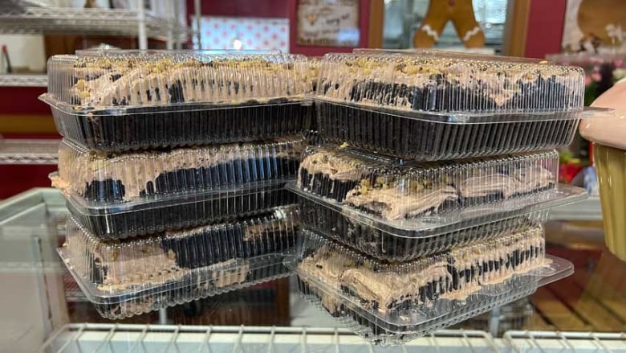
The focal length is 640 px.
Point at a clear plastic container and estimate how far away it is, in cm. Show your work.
Location: (424, 200)
Endpoints: (302, 203), (586, 195)
Span in the image = √((586 - 302)² + (203 - 195)²) = 284 px
True span ≈ 22.6 cm
Depth = focal length · true span / span in the image = 640 · 22.6 / 284 = 50.9 cm
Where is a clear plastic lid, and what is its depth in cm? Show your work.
Location: (423, 283)
Endpoints: (302, 293), (572, 271)
Span in the image = √((572 - 302)² + (293 - 271)²) = 271 px
True span ≈ 22.0 cm
Depth = focal length · true span / span in the image = 640 · 22.0 / 271 = 52.0 cm
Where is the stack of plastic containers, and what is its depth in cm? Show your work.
Location: (432, 186)
Endpoints: (334, 314), (529, 61)
Span in the image = √((529 - 334)² + (314 - 61)²) = 319 px
True span ≈ 25.3 cm
Depth = focal length · true span / span in the image = 640 · 25.3 / 319 = 50.8 cm
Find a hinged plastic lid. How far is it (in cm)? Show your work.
Location: (453, 87)
Endpoints: (319, 80), (583, 92)
Span in the image = √((583 - 319)² + (92 - 80)²) = 264 px
True span ≈ 20.2 cm
Depth = focal length · true span / span in the image = 640 · 20.2 / 264 = 49.0 cm
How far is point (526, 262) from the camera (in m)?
0.565
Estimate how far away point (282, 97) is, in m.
0.575
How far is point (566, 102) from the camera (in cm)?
51.9
